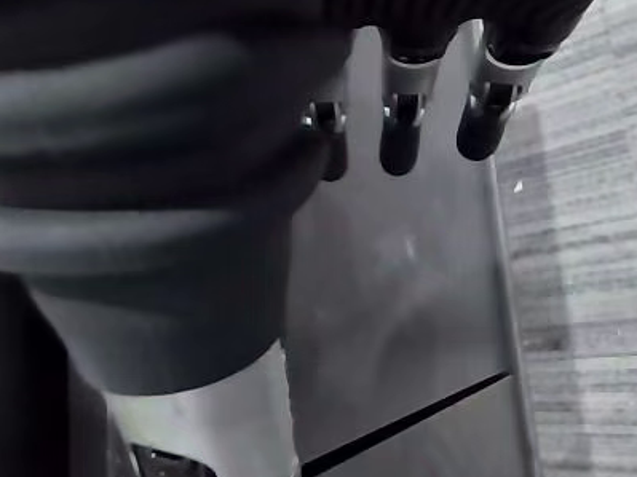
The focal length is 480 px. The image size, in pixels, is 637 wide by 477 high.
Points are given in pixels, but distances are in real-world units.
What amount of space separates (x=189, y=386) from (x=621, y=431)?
0.64 meters

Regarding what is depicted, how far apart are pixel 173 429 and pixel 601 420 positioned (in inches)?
24.98

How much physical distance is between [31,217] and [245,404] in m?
0.04

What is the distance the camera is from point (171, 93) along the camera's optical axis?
0.04m

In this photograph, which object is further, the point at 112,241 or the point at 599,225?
the point at 599,225

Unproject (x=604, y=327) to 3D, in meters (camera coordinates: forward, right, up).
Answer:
(0.566, 0.343, -0.108)

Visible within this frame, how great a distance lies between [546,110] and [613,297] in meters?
0.26

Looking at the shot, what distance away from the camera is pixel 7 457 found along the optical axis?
83 mm

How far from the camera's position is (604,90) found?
0.60 m

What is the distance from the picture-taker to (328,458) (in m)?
0.17

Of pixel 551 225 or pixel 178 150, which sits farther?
pixel 551 225

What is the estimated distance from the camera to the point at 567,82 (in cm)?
63.1

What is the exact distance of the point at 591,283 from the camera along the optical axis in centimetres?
58.1

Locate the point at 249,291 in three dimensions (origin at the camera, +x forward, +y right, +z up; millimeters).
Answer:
(60, -9, -7)

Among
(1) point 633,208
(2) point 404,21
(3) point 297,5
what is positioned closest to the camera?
(3) point 297,5

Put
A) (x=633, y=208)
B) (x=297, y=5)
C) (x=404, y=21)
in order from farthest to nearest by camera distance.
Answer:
(x=633, y=208) → (x=404, y=21) → (x=297, y=5)

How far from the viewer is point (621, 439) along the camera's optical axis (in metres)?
0.54

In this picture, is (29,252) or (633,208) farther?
(633,208)

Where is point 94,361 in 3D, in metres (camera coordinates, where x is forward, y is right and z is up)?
(0.062, -0.029, -0.016)

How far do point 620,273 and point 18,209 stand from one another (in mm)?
644

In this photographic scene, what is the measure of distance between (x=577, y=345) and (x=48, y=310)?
642 mm

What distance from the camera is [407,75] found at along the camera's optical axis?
0.433ft

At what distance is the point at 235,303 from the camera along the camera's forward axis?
0.06 m
